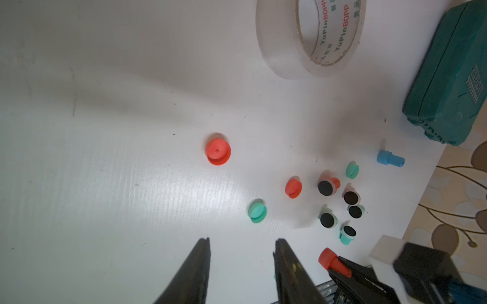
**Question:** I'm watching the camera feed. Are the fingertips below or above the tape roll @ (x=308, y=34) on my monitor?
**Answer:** Below.

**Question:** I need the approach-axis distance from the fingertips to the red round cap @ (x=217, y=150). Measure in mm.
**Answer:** About 98 millimetres.

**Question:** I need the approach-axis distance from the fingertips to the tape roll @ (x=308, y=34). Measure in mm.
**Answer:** About 167 millimetres.

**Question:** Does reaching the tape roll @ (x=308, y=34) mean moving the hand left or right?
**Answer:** Right.

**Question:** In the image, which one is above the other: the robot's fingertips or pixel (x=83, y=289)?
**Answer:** The robot's fingertips.

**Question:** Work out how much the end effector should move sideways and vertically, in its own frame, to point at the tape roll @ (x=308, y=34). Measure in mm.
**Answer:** 75 millimetres to the right, then 113 millimetres up.

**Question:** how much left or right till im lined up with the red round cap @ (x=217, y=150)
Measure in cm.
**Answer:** 2.7 centimetres to the left.

